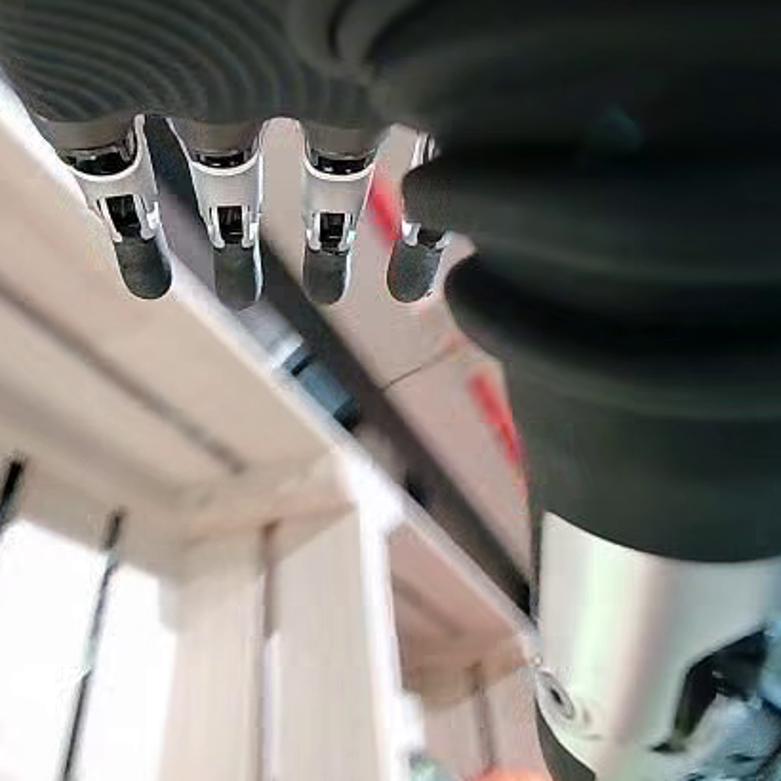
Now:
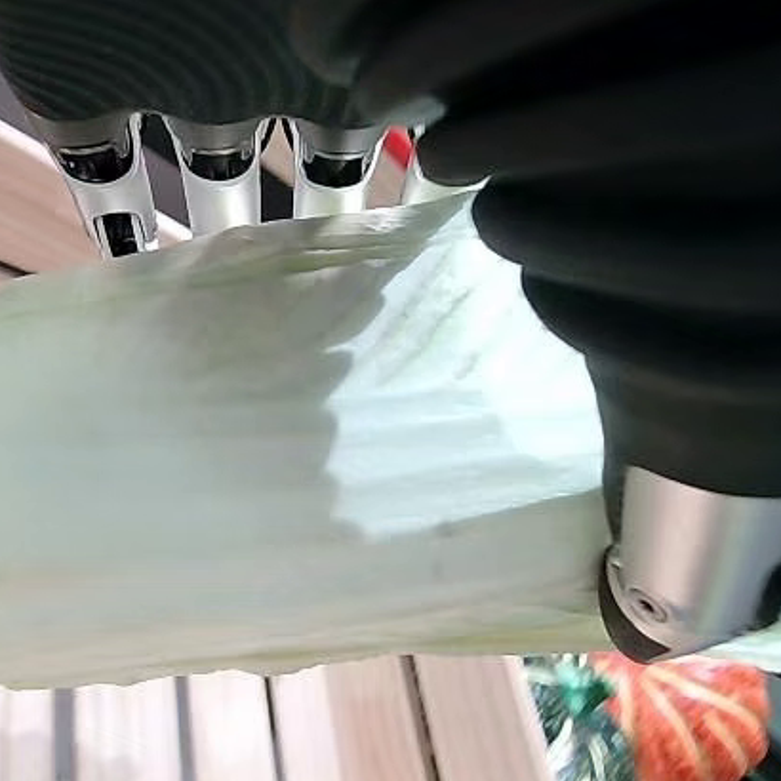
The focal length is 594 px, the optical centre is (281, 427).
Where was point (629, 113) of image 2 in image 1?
on the gripper
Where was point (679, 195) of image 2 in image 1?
on the gripper
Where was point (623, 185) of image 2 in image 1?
on the gripper
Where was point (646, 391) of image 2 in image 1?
on the gripper
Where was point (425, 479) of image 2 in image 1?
out of view
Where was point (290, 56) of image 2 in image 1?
on the gripper
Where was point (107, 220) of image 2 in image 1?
on the gripper
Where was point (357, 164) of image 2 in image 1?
on the gripper
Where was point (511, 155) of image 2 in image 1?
on the gripper
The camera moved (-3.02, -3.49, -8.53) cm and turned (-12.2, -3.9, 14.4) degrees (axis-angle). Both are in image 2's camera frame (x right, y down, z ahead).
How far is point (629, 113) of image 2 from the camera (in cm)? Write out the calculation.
Same point in image 1: it moves with the camera, so can't triangulate
Depth by eye ≈ 5.0 cm
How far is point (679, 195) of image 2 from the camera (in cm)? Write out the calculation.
Same point in image 1: it moves with the camera, so can't triangulate
Depth by eye ≈ 5.4 cm
